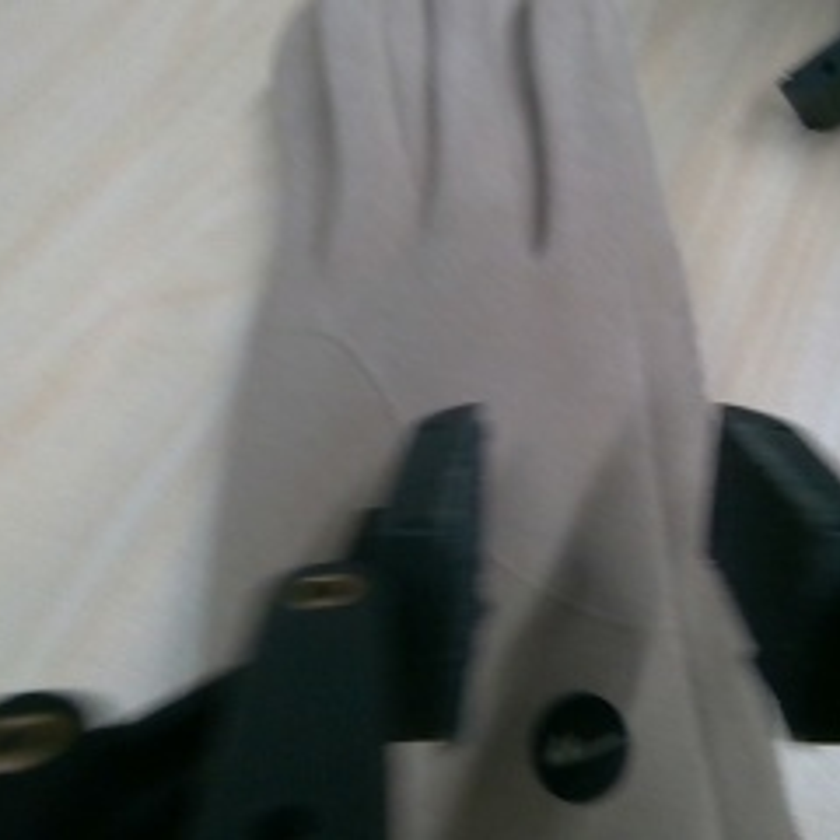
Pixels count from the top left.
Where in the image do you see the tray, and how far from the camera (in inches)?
I can't find the tray in this picture.
